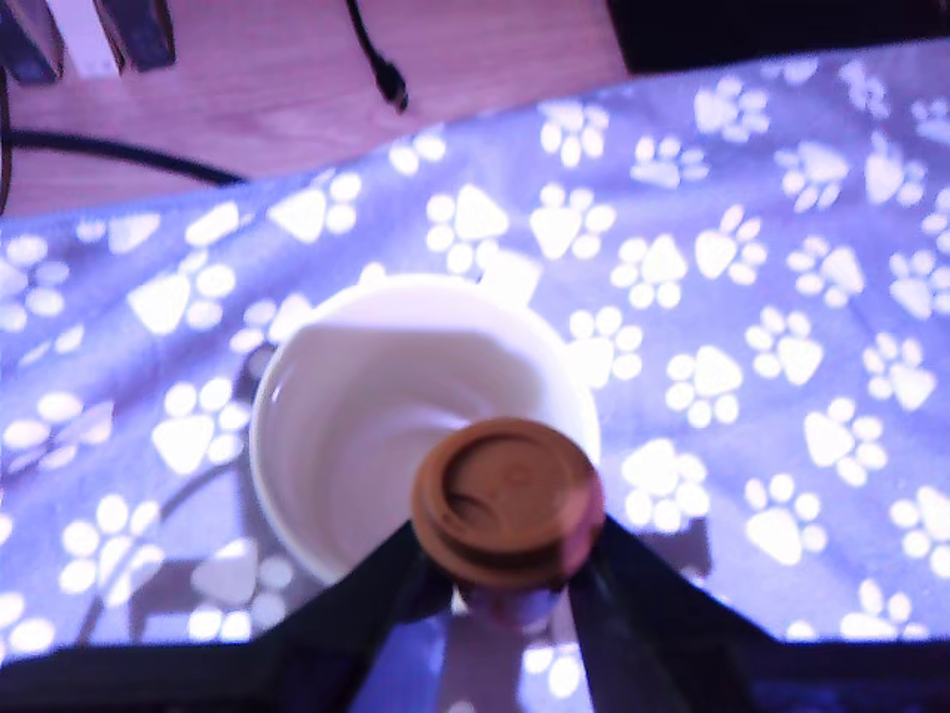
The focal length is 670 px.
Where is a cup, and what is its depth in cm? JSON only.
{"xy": [422, 424], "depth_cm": 21.7}
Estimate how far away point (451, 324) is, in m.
0.18
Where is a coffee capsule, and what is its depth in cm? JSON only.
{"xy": [506, 511], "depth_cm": 9.1}
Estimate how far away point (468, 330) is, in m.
0.19
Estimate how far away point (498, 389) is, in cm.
19.8
